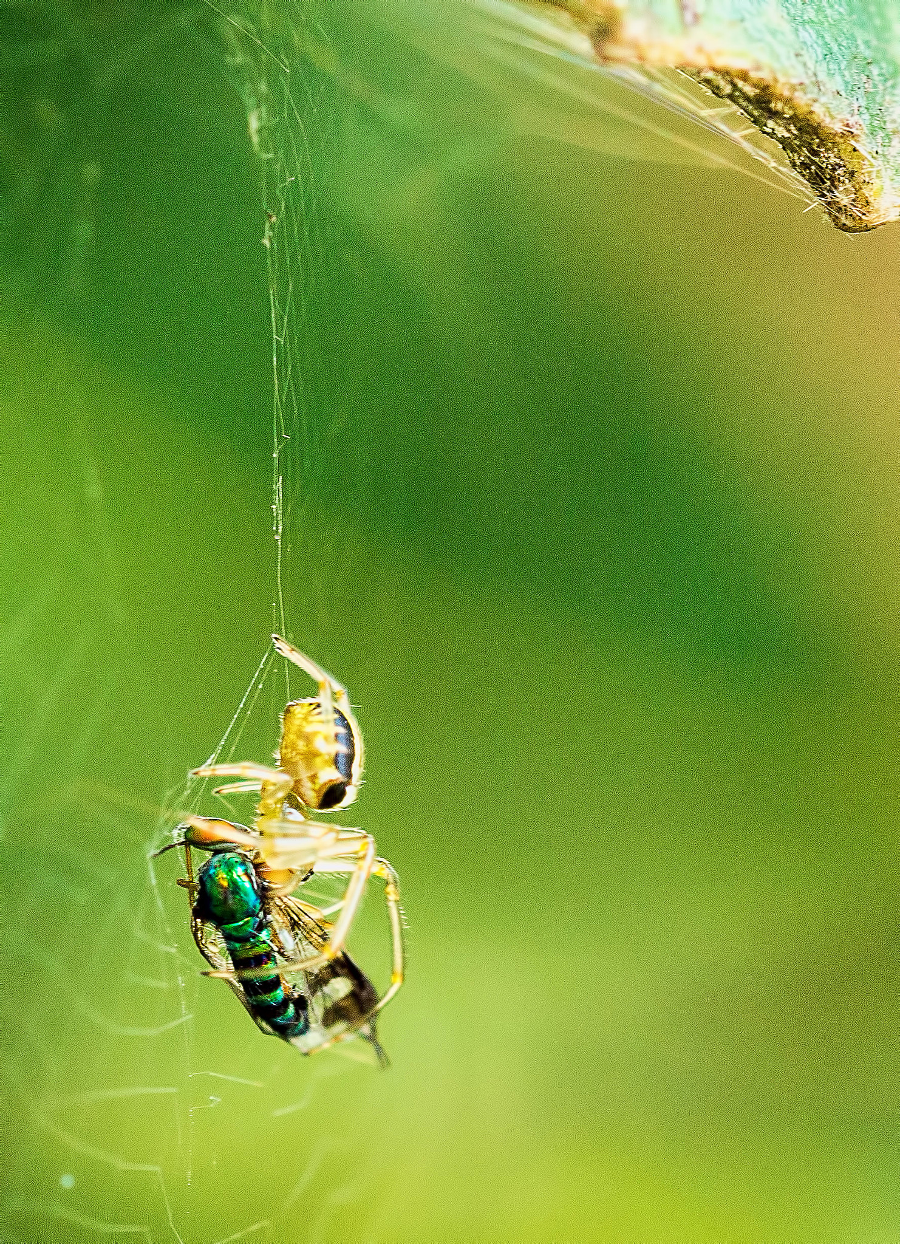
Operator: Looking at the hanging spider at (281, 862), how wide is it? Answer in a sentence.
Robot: It measures about 0.2 inches.
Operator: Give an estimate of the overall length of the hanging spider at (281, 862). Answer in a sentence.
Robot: I'd put the hanging spider at (281, 862) at 0.4 inches.
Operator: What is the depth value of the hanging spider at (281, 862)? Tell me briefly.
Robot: Roughly 1.5 inches.
